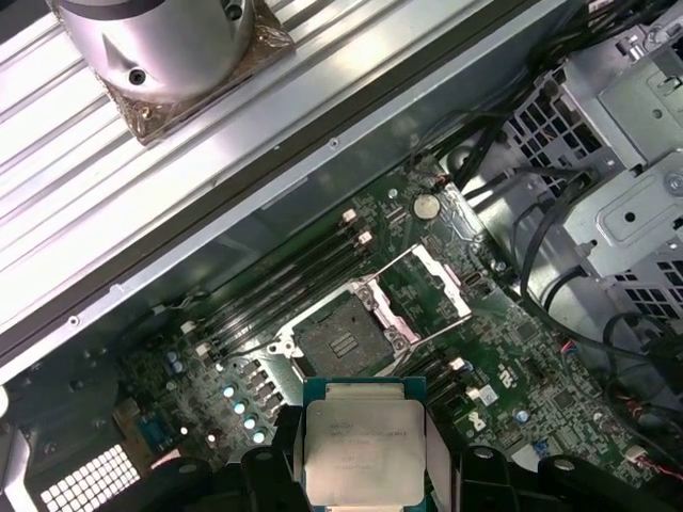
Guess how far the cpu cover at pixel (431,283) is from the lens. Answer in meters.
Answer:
0.33 m.
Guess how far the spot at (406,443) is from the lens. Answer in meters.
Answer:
0.16 m.
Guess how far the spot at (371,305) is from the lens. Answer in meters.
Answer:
0.32 m.
